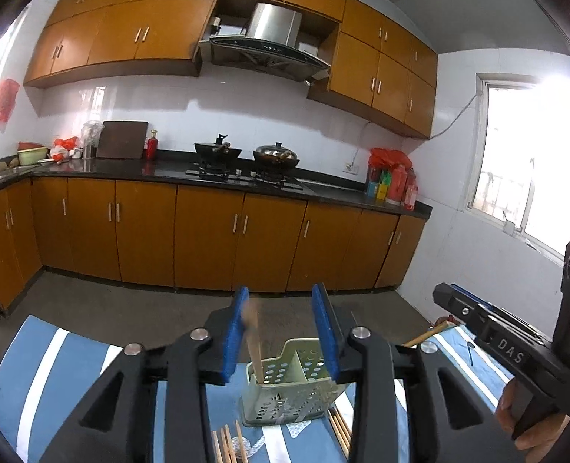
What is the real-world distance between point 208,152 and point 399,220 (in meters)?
1.48

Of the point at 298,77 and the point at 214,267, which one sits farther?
the point at 298,77

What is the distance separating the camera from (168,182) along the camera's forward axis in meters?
1.10

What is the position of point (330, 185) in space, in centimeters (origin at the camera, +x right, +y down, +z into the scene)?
(40.3, -41.4, 199.3)

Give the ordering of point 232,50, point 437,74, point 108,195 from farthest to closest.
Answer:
point 437,74, point 232,50, point 108,195

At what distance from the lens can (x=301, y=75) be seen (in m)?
1.44

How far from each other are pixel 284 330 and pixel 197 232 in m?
0.78

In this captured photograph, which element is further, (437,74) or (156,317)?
(437,74)

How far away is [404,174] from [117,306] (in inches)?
93.01

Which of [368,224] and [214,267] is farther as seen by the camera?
[368,224]

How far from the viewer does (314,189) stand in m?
1.57

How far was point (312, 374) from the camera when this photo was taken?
280mm

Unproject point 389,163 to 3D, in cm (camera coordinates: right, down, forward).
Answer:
(93.1, -60.4, 182.8)

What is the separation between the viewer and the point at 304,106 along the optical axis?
5.557ft

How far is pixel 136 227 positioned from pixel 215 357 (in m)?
1.35

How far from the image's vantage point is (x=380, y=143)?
1999 mm

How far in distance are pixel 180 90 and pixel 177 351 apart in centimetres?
188.4

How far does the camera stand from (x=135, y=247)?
1169 mm

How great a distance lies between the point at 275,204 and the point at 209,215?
0.39 m

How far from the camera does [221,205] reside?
124.0 centimetres

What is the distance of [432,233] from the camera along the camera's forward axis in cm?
169.9

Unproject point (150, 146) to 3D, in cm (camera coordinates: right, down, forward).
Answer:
(-99.3, -63.0, 139.6)

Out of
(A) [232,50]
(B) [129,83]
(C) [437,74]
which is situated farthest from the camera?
(C) [437,74]
